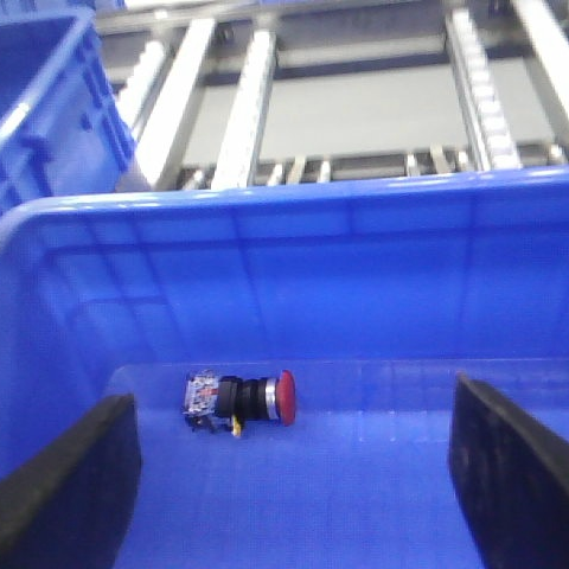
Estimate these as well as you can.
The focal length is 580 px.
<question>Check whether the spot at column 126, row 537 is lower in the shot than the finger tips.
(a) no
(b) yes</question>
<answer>b</answer>
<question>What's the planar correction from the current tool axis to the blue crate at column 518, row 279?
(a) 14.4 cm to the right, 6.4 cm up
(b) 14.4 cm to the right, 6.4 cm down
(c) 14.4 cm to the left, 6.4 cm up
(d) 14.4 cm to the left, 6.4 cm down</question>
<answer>b</answer>
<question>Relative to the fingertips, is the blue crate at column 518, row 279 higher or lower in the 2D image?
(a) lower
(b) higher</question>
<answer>b</answer>
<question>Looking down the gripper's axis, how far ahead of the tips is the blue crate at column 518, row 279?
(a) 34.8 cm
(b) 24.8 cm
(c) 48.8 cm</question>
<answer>b</answer>
